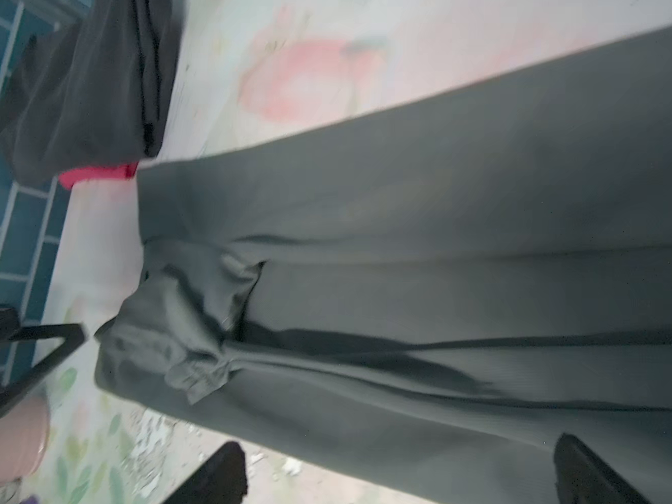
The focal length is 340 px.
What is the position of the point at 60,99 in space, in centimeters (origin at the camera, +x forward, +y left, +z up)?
(50.3, 33.8, 17.9)

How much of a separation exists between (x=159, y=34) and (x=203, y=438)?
42.9cm

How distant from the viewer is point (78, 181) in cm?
57.6

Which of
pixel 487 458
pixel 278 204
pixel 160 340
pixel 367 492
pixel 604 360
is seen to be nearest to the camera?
pixel 604 360

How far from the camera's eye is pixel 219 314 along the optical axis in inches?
11.79

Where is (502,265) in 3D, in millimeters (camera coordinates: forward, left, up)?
(178, -93, -7)

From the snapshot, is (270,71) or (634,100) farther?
(270,71)

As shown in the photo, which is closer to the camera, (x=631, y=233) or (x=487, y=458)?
(x=631, y=233)

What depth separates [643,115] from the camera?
0.484 feet

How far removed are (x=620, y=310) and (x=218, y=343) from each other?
275 mm

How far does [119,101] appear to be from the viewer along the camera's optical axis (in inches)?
17.61

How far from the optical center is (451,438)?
0.177 meters

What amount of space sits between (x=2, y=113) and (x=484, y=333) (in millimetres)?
678

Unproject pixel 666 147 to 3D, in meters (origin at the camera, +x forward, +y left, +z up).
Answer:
(0.139, -0.157, 0.047)

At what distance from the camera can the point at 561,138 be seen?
16.9 cm

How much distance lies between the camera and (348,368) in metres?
0.221

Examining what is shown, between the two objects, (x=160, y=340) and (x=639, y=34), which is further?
(x=160, y=340)

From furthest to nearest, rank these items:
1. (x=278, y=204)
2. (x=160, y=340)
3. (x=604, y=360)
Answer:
(x=160, y=340), (x=278, y=204), (x=604, y=360)

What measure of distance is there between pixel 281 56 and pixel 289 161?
0.356 ft

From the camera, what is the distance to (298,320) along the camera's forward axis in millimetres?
264

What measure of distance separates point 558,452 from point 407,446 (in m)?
0.126

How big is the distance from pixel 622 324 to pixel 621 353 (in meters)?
0.013

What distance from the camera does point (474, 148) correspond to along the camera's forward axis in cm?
20.0
